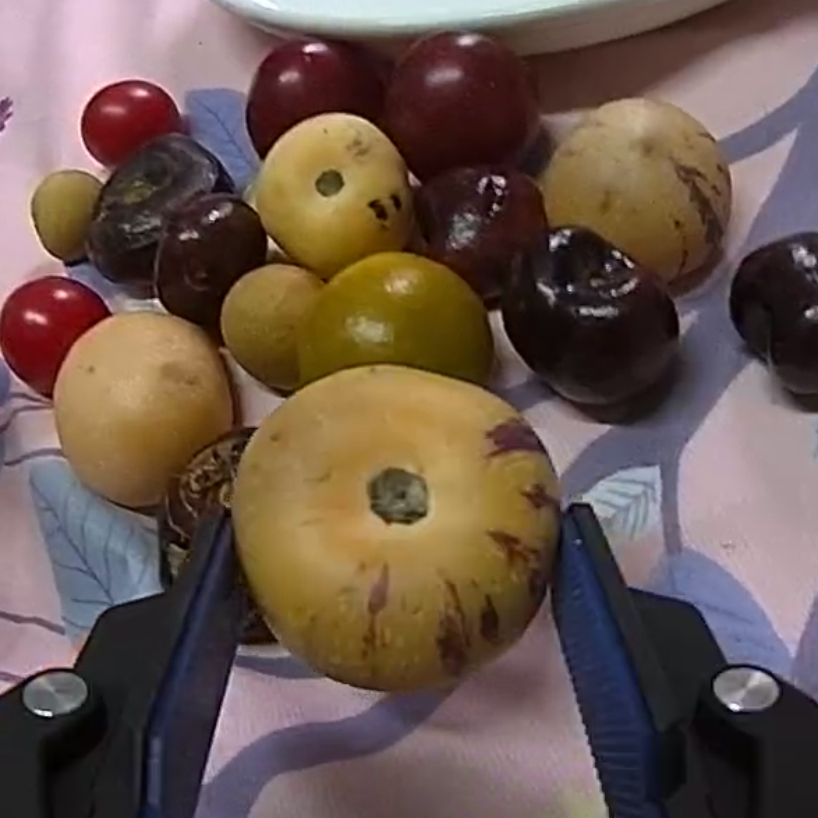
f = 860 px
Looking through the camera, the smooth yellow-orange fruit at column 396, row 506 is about 11cm away.
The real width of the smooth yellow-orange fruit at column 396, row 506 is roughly 4cm.
